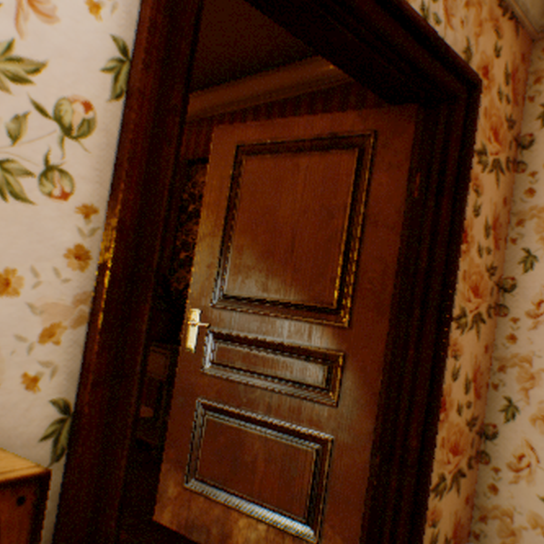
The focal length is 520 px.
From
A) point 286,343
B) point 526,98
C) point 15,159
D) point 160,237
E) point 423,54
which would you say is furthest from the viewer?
point 526,98

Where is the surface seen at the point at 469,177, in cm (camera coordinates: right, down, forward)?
(91, -43, 237)

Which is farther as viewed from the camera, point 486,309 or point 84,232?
point 486,309

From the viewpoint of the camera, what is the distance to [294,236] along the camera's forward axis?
8.58ft

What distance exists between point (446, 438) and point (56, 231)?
2081 millimetres

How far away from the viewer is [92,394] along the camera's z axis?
115 cm

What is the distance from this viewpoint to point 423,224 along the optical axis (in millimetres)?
2303

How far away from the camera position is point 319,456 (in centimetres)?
236

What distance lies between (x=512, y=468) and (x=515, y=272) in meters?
1.04

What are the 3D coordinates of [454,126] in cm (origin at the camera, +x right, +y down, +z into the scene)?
(82, -65, 232)

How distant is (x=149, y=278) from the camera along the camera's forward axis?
1286 mm

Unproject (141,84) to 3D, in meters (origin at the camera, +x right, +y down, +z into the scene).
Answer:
(-0.29, -0.42, 1.20)

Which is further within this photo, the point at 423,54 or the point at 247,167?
the point at 247,167

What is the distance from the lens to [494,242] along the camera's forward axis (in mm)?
2740

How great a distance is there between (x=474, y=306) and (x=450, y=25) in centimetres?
132

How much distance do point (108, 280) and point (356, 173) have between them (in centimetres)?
158

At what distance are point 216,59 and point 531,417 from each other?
3.52m

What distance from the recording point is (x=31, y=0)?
109 centimetres

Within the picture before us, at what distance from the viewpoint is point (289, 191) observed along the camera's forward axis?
8.77ft

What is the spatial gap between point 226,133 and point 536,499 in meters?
2.55

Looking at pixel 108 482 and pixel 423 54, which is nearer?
pixel 108 482

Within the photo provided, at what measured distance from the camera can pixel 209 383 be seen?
282 cm

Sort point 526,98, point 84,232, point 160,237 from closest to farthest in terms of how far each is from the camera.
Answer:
point 84,232 → point 160,237 → point 526,98
